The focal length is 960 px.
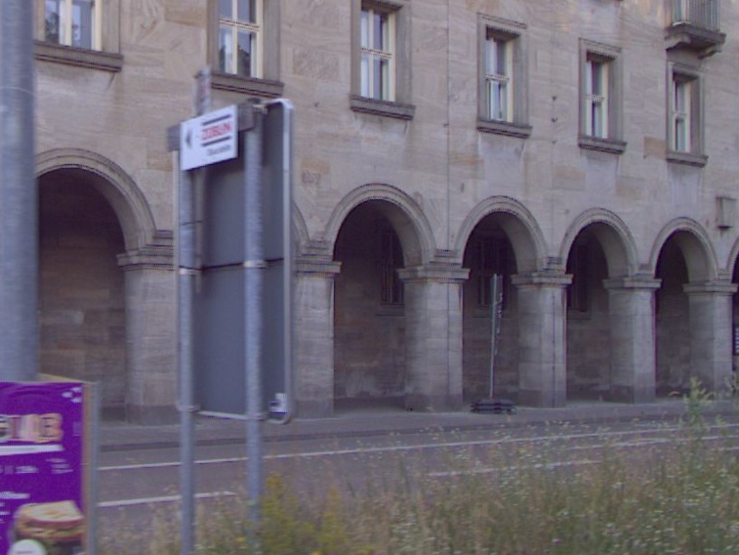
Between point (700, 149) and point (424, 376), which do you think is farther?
point (700, 149)

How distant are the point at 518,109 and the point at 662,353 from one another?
13.2 metres

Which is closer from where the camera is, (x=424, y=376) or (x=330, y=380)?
(x=424, y=376)

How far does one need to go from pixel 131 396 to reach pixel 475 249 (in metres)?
14.1

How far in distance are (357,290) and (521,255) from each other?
4.06m

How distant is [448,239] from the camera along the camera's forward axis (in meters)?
22.7

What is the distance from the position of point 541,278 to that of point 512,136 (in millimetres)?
3392

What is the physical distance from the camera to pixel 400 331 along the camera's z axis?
22.3 meters

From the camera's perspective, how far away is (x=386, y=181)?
69.9ft

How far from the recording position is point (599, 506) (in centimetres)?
650

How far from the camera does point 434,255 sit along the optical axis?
877 inches

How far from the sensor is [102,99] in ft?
54.9

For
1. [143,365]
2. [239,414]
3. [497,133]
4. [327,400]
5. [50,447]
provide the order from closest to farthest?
[50,447] → [239,414] → [143,365] → [327,400] → [497,133]

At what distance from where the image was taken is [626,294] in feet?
88.9

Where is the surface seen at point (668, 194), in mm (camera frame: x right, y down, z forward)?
(7855, -2098, 28433)

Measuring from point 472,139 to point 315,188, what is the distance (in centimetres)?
485

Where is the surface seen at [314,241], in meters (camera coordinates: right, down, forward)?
(-1.15, -0.70, 19.78)

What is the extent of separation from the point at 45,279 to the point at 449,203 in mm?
9270

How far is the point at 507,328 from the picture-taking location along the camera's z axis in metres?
29.3

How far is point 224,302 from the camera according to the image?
4.93m

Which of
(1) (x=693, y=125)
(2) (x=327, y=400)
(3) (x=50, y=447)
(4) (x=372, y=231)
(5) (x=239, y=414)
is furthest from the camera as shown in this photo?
(1) (x=693, y=125)

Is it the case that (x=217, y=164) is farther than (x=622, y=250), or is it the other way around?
(x=622, y=250)

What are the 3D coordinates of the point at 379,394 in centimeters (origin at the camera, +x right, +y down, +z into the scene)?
(18, 263, 2288)
